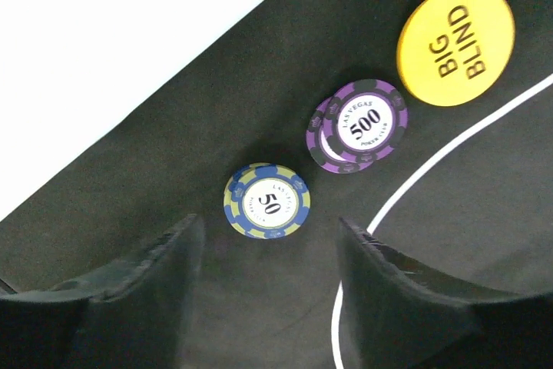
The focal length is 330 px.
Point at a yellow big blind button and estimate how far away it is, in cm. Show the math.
Location: (457, 36)
Edge pixels: (397, 53), (511, 53)
Size in pixels = 511 - 397 = 114 px
True size: about 5.2 cm
Distance = focal length * true size / size in pixels = 330 * 5.2 / 114 = 15.1 cm
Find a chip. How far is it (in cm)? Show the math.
Location: (367, 115)
Edge pixels: (323, 121), (407, 121)
Size in pixels = 407 - 323 = 84 px
True size: about 4.0 cm
Distance = focal length * true size / size in pixels = 330 * 4.0 / 84 = 15.7 cm
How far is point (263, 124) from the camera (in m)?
0.16
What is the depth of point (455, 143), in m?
0.17
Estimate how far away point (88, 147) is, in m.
0.16
